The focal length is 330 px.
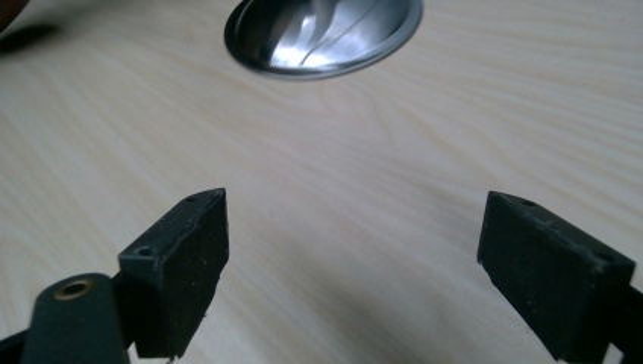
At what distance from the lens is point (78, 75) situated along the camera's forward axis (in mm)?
252

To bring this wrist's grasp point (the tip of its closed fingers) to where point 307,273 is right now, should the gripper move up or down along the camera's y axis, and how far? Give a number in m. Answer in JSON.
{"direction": "down", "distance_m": 0.032}

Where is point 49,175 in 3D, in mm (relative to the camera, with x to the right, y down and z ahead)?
(-163, -4, 196)

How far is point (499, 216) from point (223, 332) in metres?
0.11

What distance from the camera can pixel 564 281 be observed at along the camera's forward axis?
0.06 m

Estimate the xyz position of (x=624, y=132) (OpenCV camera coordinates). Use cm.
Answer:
(14.3, -2.3, 15.5)

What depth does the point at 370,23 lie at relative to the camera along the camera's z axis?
0.730ft

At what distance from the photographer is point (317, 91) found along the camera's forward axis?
0.659 feet

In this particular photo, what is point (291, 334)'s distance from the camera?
0.416 ft

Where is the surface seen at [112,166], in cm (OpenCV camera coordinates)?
(-12.2, -0.9, 19.2)

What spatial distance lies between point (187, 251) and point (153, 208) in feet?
0.38

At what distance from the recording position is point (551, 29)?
0.662 feet

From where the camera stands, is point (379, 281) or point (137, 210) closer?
point (379, 281)

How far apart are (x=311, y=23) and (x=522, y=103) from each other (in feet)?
0.47

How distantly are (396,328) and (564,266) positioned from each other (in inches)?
2.88

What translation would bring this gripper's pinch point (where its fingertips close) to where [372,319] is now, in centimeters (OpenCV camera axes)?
(1.1, 4.6, 1.3)

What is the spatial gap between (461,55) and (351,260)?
0.15 metres

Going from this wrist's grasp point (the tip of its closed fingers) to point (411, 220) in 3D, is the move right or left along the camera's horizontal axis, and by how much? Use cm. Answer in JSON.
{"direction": "right", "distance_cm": 3.1}

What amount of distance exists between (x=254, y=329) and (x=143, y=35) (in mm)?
256

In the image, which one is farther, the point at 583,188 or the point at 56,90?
the point at 56,90

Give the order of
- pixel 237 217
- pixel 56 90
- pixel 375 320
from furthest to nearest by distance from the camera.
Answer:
1. pixel 56 90
2. pixel 237 217
3. pixel 375 320

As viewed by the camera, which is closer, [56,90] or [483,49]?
[483,49]

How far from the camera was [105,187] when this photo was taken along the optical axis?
18.4cm

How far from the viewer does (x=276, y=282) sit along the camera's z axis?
13.9 cm

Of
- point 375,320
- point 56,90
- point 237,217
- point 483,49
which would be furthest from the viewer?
point 56,90

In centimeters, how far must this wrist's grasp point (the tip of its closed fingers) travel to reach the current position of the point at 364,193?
4.6

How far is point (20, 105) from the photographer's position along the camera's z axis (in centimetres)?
24.1
